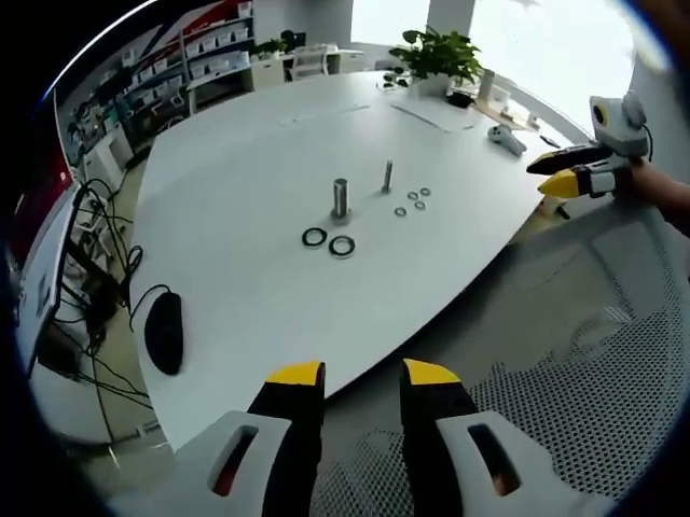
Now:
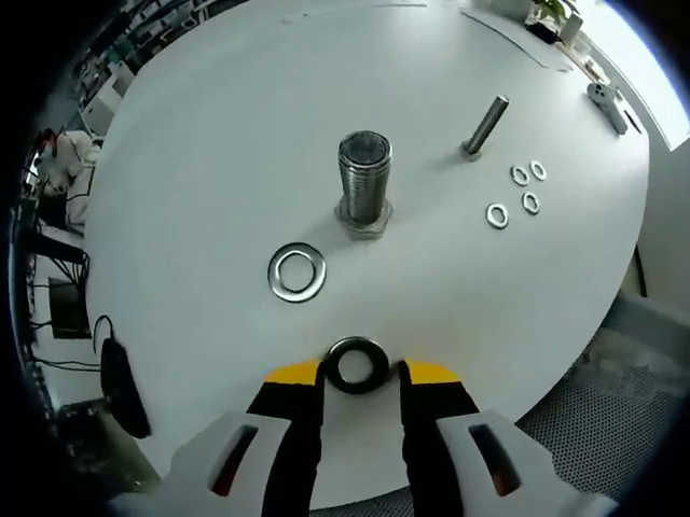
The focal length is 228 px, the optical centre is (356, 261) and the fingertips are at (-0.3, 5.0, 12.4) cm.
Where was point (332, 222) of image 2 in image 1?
[328, 220]
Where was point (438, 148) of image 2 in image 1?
[370, 190]
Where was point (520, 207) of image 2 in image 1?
[414, 207]
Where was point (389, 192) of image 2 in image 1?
[350, 208]
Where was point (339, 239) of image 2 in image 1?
[330, 226]
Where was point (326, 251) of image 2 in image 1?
[326, 230]
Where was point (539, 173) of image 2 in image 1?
[426, 192]
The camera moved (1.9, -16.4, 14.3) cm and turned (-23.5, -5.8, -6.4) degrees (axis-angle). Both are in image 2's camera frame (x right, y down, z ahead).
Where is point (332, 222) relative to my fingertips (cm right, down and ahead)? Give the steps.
In image 1: (328, 220)
Lens distortion: small
With the camera's turn undone = (328, 220) rotated by (23.5, 5.8, 6.4) degrees = (360, 108)
Disparity in y = 108 - 222 = -114 px
Pixels from centre = 108 - 261 = -153 px
Depth = (focal length × move down - pixels from centre × move ahead) / disparity = (228 × (-16.4) - (-153) × 14.3) / (-114) = (-3739.2 - (-2187.9)) / (-114) = -1551.3 / (-114) = 13.6 cm
Right of the camera = (x - centre x) × depth / focal length = (332 - 356) × 13.6 / 228 = -1.4 cm
Down from the camera = (y - centre y) × depth / focal length = (222 - 261) × 13.6 / 228 = -2.3 cm
Offset = (right, down, depth) - fingertips = (-1.4, -2.3, 13.6) - (-0.3, 5.0, 12.4) = (-1.1, -7.3, 1.2) cm
Between the fingers? no
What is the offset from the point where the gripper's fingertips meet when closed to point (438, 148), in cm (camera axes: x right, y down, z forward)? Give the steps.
In image 1: (370, 190)
Lens distortion: too large to triangulate
Estimated depth ≈ 14.1 cm
Right of the camera ≈ 5.9 cm
Down from the camera ≈ -8.1 cm
Offset = (right, down, depth) - fingertips = (5.9, -8.1, 14.1) - (-0.3, 5.0, 12.4) = (6.2, -13.1, 1.7) cm
Between the fingers? no
